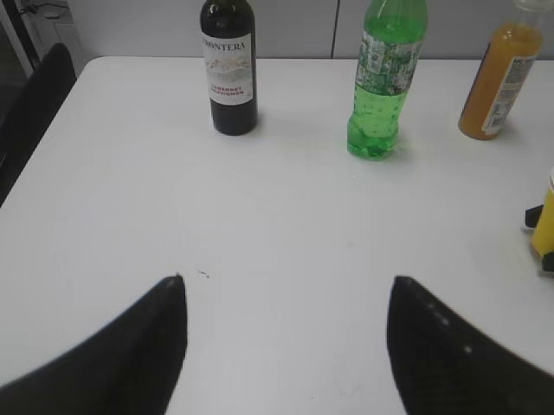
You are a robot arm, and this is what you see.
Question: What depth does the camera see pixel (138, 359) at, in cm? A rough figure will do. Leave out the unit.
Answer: 8

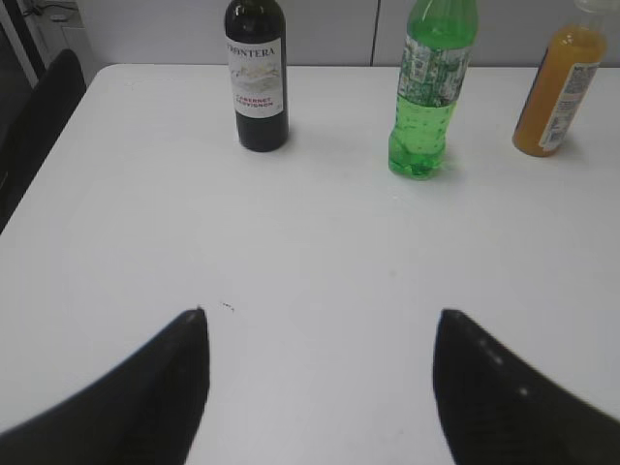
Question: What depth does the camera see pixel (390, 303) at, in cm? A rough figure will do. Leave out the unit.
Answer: 41

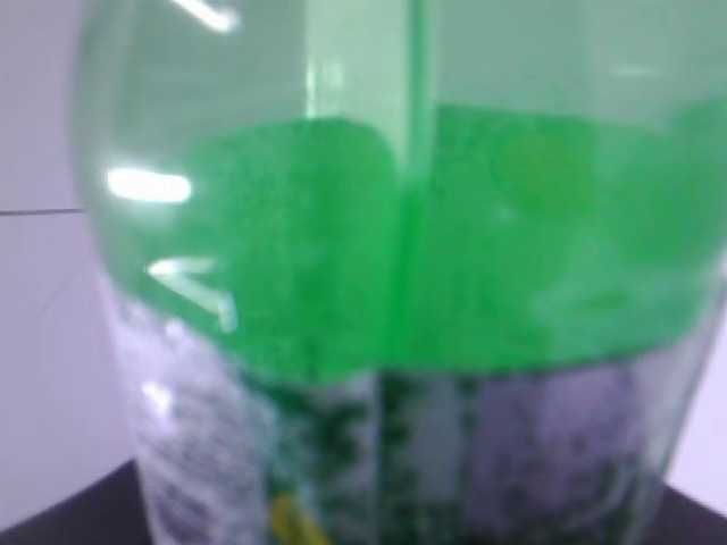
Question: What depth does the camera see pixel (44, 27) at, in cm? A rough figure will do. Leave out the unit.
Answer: 37

